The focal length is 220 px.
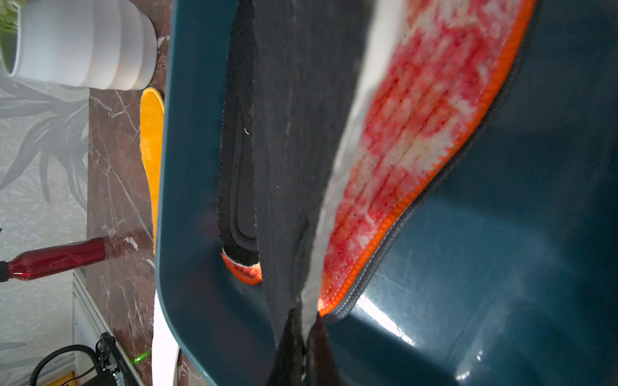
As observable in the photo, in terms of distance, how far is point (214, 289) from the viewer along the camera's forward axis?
207mm

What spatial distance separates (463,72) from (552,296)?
0.108 m

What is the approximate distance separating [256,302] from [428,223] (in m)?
0.163

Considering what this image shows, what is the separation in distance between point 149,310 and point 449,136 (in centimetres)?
46.1

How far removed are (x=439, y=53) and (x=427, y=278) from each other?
119 millimetres

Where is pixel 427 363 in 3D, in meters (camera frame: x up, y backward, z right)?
(-0.102, -0.141, 0.082)

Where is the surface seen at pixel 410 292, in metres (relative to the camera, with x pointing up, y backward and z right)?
(-0.060, -0.142, 0.072)

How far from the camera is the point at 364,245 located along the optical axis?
14.1cm

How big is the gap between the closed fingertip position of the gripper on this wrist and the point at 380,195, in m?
0.076

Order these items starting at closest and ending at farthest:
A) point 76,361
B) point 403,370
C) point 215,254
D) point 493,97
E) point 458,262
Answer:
1. point 493,97
2. point 458,262
3. point 403,370
4. point 215,254
5. point 76,361

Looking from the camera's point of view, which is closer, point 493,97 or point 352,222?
point 493,97

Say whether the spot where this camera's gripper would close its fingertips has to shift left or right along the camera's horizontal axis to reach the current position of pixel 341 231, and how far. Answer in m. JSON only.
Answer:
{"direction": "right", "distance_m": 0.026}

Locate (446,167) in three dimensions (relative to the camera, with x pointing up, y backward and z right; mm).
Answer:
(13, -115, 77)

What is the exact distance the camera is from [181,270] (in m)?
0.192

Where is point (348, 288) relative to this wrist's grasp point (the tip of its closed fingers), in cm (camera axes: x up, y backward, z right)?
(-1.0, -5.6, 3.2)

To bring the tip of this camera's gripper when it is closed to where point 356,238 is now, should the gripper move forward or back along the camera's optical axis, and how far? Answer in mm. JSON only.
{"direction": "forward", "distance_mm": 47}

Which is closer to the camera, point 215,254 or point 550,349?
point 550,349

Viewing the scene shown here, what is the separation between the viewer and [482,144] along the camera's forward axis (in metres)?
0.116

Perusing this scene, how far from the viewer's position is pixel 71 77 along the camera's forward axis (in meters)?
0.238

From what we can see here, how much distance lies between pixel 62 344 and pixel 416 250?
96.3cm

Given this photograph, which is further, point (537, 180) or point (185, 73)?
point (185, 73)

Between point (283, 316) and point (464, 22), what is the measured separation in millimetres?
153

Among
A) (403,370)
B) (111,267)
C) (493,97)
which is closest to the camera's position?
(493,97)

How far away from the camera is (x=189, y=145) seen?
0.170m

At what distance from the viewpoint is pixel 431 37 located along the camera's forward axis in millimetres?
111

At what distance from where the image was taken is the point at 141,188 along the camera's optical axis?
1.117ft

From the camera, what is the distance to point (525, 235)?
10.9 cm
